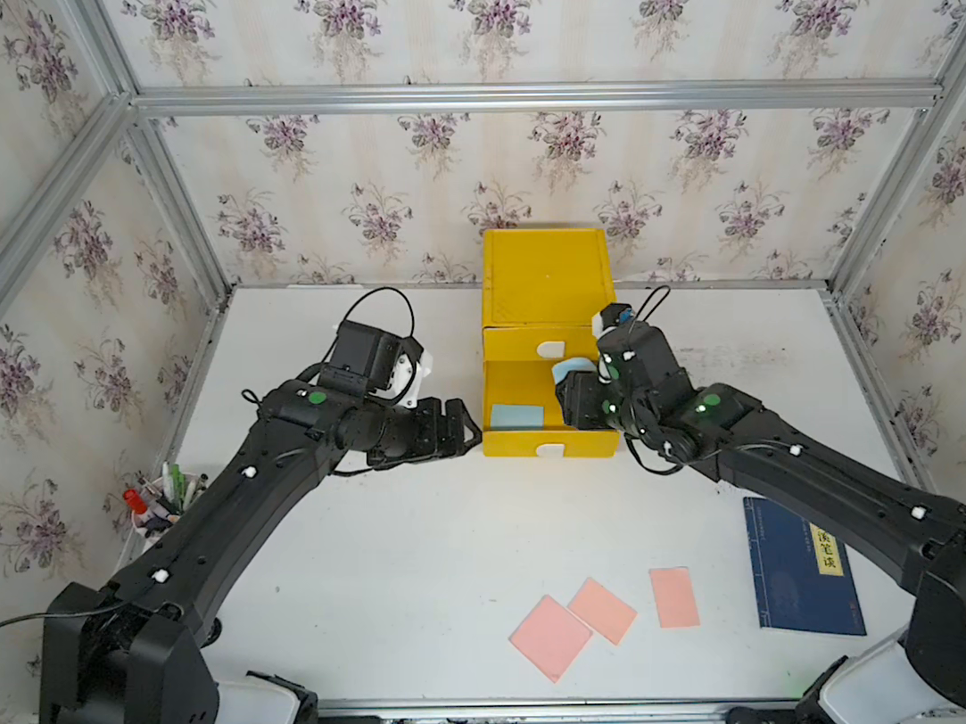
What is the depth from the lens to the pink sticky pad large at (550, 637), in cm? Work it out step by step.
Physical span ≈ 8.1 cm
Edges: (527, 660), (573, 614)
Apparent span = √((573 - 527)² + (660 - 614)²) = 65 px
Focal length ≈ 650 px
Depth = focal length × physical span / apparent span = 650 × 8.1 / 65 = 81.0 cm
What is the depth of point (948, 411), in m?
1.024
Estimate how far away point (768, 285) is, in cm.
127.4
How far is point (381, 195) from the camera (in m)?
1.131
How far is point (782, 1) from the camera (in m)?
0.900
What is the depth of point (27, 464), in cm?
78.7
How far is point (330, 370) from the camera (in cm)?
63.4
